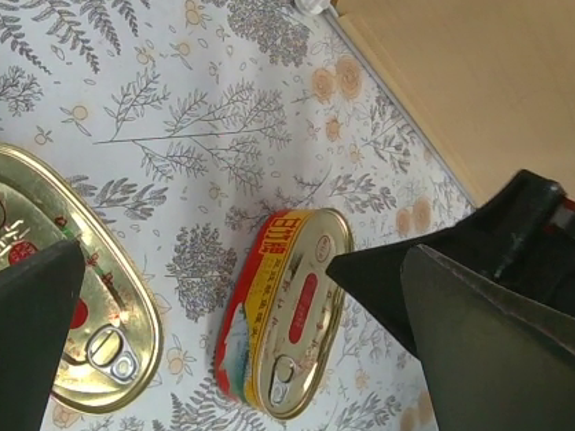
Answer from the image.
How far is the fern-print cloth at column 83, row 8 from my fingertips in cm? A rough figure will do. Say it as you would aloud.
Twenty-one centimetres
How far is the small can at column 284, row 311 from my fingertips in cm? A rough figure will do. Say it as you would aloud.
Twenty-one centimetres
